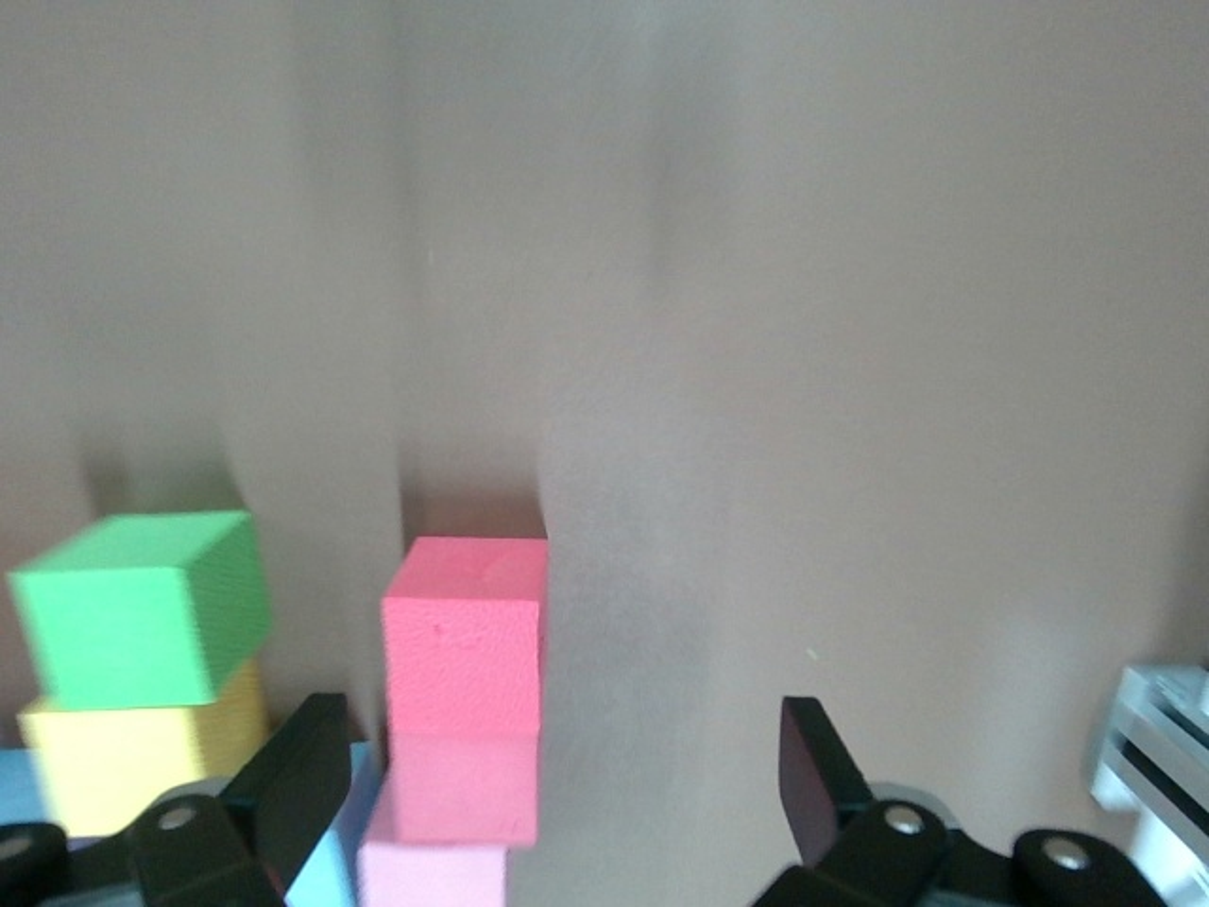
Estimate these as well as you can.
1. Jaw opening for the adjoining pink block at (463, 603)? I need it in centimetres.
5.8 centimetres.
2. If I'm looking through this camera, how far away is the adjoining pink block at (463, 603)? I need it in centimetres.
26.6 centimetres.
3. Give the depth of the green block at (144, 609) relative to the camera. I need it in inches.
10.7 inches.
